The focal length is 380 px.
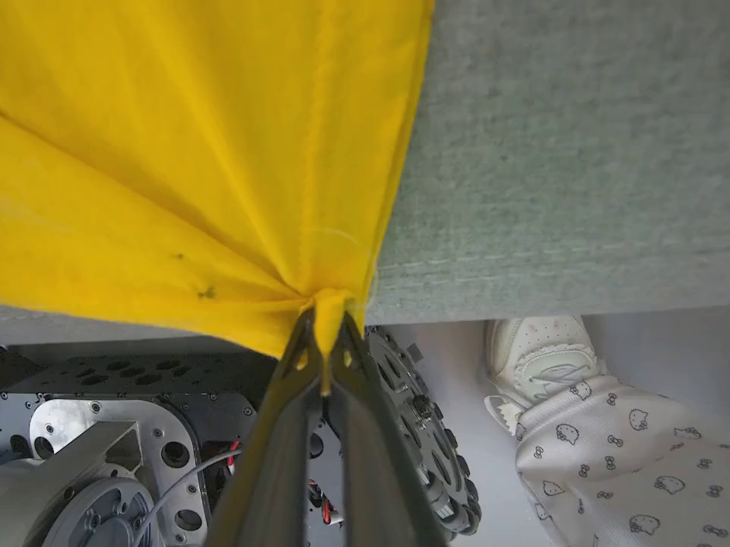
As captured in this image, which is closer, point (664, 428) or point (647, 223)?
point (647, 223)

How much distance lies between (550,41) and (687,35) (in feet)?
0.078

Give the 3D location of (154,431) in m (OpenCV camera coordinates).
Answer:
(-0.166, 0.126, 0.281)

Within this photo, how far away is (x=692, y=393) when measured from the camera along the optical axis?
1.480ft

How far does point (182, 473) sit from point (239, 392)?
0.266 feet

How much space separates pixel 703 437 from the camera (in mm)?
308

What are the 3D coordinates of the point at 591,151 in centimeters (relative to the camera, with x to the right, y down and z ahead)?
(4.5, -2.4, 7.9)

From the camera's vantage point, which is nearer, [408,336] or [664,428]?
[664,428]

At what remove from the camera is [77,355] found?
34.2 cm

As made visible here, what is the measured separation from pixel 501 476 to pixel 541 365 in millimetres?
178

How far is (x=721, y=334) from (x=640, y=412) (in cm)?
18.8

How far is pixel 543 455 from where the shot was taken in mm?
347

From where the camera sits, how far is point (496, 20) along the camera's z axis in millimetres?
68

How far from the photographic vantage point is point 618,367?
450 mm

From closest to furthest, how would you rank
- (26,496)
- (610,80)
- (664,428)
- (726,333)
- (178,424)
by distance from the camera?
(610,80)
(26,496)
(178,424)
(664,428)
(726,333)

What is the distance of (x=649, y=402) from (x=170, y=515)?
417mm

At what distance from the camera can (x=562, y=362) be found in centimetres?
37.6

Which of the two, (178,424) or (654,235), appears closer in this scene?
(654,235)

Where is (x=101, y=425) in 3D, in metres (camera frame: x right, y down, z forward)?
(-0.205, 0.120, 0.271)

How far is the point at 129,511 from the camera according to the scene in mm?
245

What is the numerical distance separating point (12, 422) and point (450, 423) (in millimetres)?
441

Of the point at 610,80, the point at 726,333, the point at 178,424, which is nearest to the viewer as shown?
the point at 610,80

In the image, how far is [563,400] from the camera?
35.5cm
